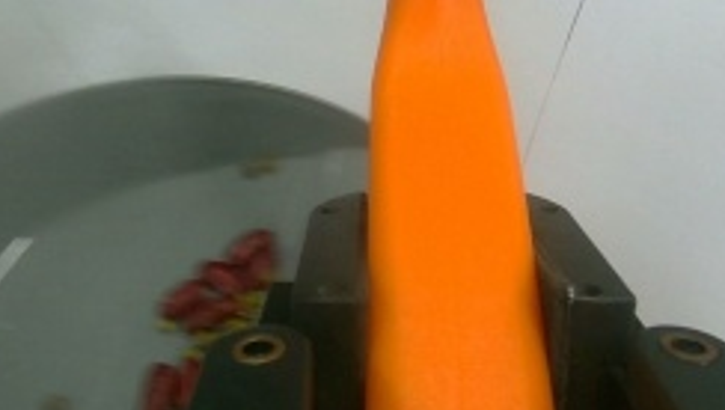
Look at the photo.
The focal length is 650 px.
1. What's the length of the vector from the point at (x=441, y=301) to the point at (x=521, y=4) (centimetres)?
21.8
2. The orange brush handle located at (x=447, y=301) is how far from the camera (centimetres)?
8.2
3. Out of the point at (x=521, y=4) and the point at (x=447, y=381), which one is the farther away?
point at (x=521, y=4)
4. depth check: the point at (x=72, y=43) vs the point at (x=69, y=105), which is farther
point at (x=72, y=43)
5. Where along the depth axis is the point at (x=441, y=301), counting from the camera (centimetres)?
8.2
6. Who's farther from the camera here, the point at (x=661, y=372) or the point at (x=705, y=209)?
point at (x=705, y=209)
